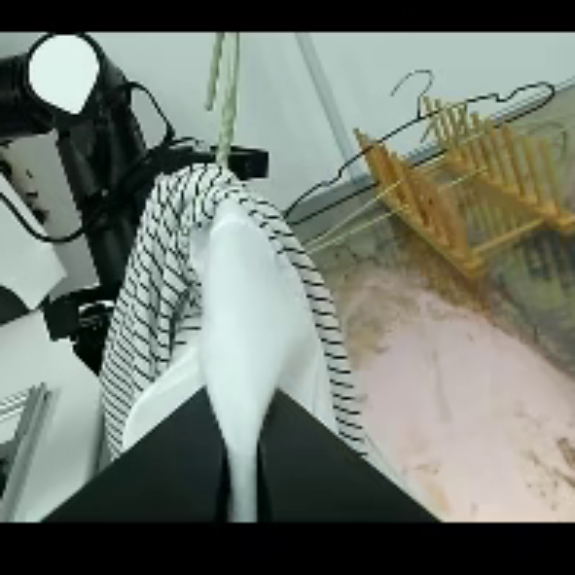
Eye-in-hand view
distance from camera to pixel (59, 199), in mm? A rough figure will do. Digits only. 1209
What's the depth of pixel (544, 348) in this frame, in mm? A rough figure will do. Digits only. 584
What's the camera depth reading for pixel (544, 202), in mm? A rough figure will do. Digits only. 806
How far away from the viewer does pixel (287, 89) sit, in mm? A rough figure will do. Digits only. 1108
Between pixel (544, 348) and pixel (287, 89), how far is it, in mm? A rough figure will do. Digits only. 680
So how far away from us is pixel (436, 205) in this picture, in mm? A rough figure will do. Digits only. 849
